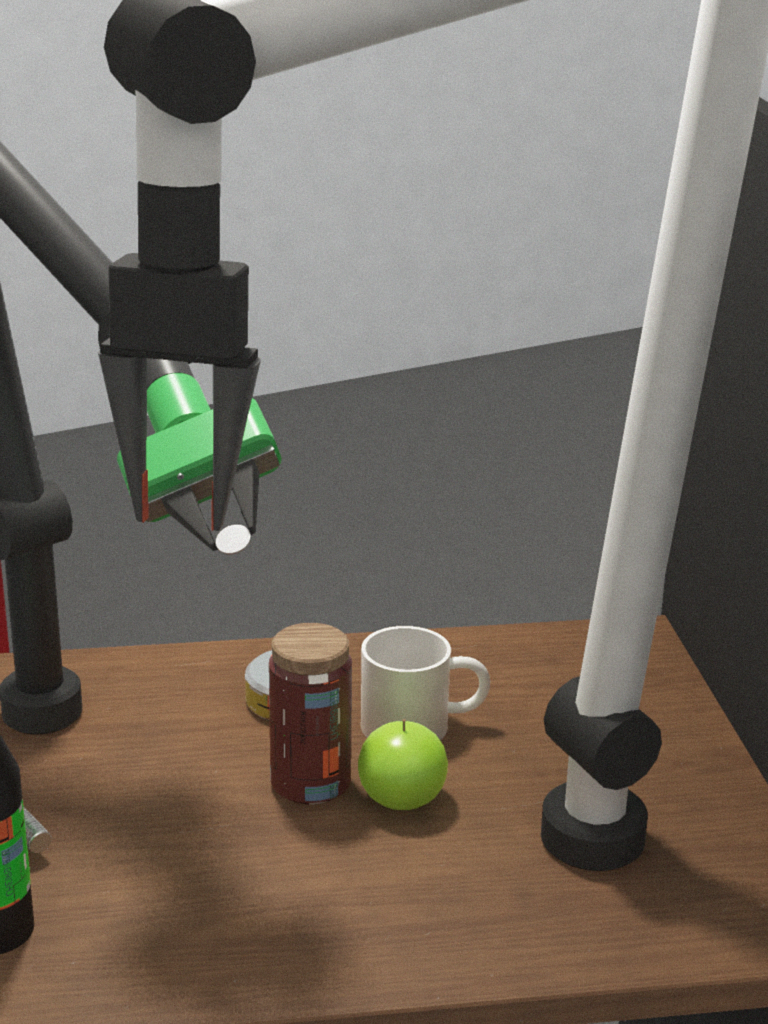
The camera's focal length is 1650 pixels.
> does the camera sit more than 5 feet from the coin at (233, 539)
(yes/no)
no
> camera to the jar at (310, 713) distance pls
[feet] No need to be exact. Leave out the unit.
4
> Depth of the mug at (412, 687) from the viewer? [feet] No need to be exact. Leave out the unit.
5
> I want to know how far point (406, 86) is from the camera. [feet] No need to be exact. Leave out the unit.
14
> Please estimate how far point (208, 385) lies from the coin at (233, 539). [feet] No need to be exact. Leave out the unit.
10
